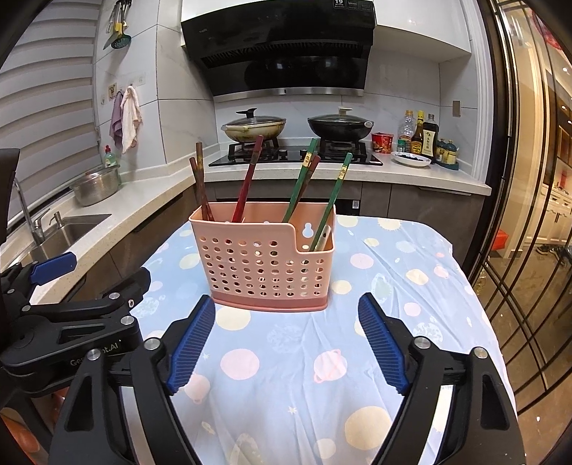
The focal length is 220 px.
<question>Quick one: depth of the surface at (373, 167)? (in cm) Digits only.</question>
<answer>83.4</answer>
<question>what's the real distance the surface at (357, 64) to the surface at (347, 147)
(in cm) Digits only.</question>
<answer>49.7</answer>
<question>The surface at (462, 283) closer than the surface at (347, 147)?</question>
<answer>Yes.</answer>
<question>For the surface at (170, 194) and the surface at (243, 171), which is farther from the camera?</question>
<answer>surface at (243, 171)</answer>
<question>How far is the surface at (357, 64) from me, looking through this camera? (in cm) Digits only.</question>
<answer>89.8</answer>
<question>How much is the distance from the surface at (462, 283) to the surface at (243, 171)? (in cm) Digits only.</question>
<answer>79.6</answer>
